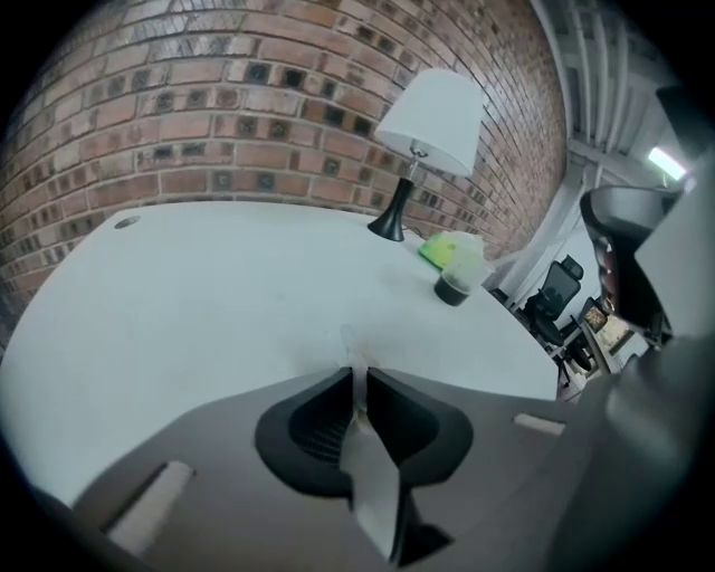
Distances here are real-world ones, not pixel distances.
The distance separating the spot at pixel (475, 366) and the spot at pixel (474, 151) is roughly 36.0 centimeters.
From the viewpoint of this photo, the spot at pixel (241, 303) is 13.4 centimeters away.
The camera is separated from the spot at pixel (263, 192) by 33.7 centimeters.
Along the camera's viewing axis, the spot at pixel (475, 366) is 15.3 centimeters out.
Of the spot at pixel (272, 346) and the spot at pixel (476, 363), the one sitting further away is the spot at pixel (476, 363).
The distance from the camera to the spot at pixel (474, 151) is 22.8 centimeters.
